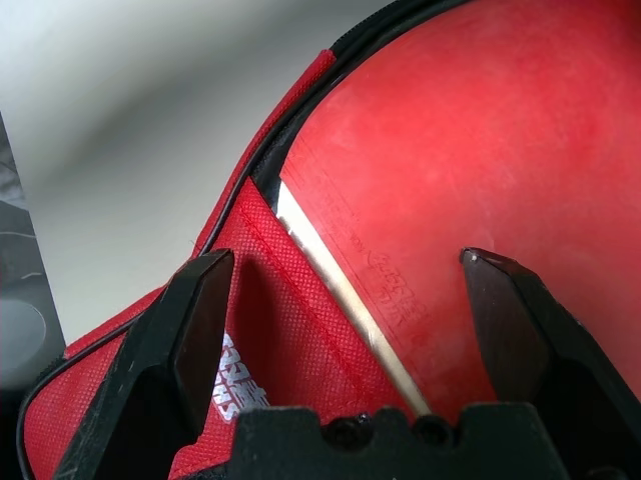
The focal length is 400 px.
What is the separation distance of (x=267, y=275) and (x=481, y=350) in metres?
0.069

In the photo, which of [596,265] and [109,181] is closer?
[596,265]

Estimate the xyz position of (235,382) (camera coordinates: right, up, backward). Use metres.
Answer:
(-0.026, -0.046, -0.127)

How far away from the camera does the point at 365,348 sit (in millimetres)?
122

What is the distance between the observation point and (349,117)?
0.136 meters

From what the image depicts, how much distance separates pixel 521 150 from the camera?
12.3 cm

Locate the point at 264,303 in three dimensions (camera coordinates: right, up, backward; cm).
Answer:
(-1.7, -2.1, -13.2)

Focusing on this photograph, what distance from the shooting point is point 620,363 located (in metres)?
0.114

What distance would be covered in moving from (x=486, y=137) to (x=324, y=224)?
0.059m

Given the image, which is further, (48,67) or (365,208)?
(48,67)

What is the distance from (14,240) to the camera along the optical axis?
170mm

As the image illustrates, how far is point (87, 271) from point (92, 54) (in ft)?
0.329

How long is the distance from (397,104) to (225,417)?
0.117 meters

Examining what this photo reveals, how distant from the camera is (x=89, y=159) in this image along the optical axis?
17.0 centimetres

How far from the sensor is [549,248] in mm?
121

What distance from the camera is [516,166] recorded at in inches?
4.85

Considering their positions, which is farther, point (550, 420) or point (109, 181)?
point (109, 181)

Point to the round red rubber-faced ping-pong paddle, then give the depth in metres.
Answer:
(470,151), 0.126 metres
